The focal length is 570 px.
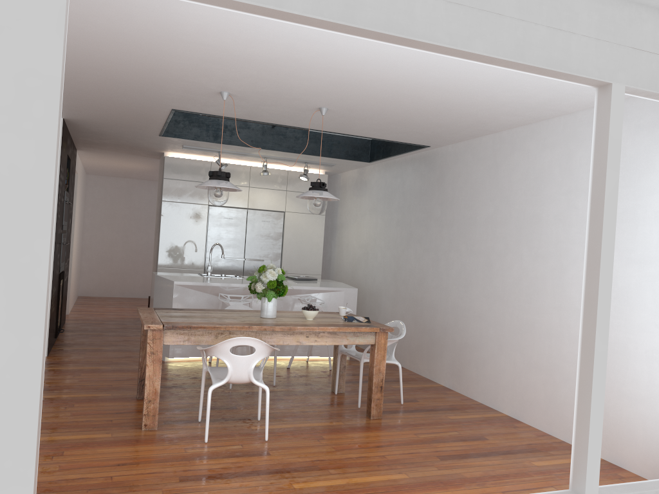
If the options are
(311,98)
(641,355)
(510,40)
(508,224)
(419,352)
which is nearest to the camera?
(510,40)

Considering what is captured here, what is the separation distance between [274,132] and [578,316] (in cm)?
429

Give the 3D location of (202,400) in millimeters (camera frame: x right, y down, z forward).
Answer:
(-927, 1120, 4163)

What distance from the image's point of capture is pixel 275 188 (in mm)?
8396

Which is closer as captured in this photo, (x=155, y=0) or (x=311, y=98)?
(x=155, y=0)

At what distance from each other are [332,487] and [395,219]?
4.31 meters

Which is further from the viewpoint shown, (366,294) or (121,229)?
(121,229)

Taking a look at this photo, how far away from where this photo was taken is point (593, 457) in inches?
113

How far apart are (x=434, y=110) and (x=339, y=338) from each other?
199 centimetres

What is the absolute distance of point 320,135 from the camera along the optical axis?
733 cm

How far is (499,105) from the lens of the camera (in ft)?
14.3

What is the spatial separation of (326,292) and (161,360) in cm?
297

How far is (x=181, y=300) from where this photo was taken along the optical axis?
609 cm

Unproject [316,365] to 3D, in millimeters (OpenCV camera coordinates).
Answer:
(-141, 1337, 6427)

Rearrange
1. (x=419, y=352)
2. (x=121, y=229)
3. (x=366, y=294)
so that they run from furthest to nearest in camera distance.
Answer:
(x=121, y=229) → (x=366, y=294) → (x=419, y=352)

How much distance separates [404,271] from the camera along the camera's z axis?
22.2 ft

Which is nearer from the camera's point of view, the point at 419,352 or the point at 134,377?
the point at 134,377

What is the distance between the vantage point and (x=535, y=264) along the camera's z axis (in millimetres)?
4710

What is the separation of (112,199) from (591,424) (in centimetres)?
1091

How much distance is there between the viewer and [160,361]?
3940 millimetres

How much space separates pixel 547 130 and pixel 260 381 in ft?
9.94

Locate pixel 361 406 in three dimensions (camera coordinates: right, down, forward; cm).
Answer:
(28, 136, 487)

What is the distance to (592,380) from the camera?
286 centimetres
